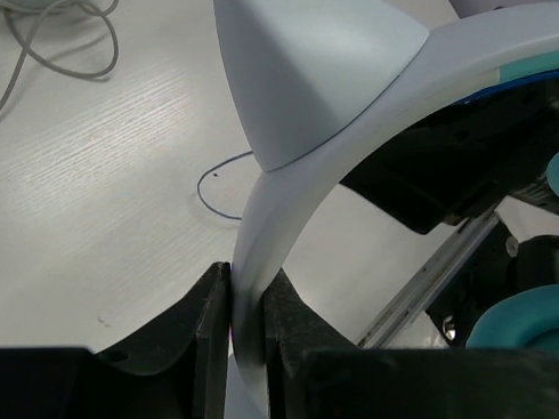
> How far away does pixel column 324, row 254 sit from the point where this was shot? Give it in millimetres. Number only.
508
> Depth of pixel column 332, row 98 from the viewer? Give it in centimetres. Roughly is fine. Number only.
9
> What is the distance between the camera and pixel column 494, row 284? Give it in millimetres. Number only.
554
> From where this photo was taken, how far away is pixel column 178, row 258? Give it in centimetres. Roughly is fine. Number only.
43
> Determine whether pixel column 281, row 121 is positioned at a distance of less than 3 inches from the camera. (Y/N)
N.
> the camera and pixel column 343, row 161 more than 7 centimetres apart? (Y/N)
Y.
